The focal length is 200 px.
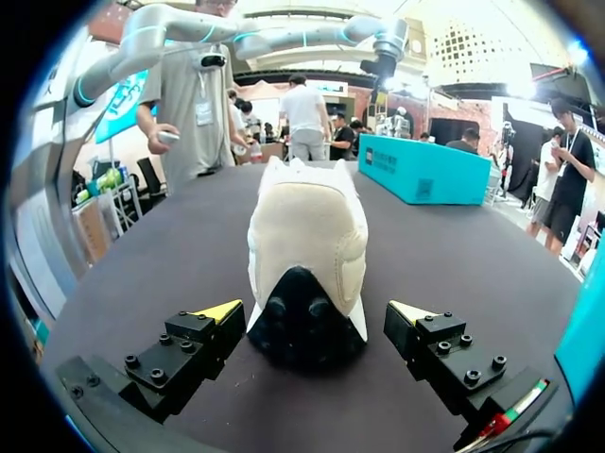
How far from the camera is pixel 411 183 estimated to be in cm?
39.0

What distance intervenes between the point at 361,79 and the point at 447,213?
24.091ft

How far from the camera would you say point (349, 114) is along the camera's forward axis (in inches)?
233.56

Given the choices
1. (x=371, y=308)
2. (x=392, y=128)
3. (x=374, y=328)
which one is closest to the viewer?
(x=374, y=328)

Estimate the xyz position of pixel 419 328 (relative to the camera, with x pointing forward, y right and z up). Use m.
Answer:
(0.069, 0.043, -0.041)

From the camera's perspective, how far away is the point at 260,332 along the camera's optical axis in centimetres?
11.8

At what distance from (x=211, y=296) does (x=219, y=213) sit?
0.226 meters

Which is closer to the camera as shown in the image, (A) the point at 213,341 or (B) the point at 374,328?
(A) the point at 213,341

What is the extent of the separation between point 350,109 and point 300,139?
505.1 cm

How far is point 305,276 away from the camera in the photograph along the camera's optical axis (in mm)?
88

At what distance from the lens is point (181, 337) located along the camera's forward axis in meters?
0.061

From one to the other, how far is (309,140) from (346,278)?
7.614 ft

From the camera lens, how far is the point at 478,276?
0.190 m

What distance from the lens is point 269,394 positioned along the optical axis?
9.8cm

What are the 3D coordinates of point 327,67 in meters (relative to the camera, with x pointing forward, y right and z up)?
(5.119, 0.389, 5.691)

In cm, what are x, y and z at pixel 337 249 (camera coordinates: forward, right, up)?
(9.1, 1.0, -0.8)

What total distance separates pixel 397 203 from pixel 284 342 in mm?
385

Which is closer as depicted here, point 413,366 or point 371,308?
point 413,366

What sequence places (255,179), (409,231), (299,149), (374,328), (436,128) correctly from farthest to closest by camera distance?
(436,128) > (299,149) > (255,179) > (409,231) > (374,328)

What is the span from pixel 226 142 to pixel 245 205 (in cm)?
64.7

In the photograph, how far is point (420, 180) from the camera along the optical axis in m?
0.380

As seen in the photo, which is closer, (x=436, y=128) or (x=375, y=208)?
(x=375, y=208)

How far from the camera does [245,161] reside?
243.2 centimetres
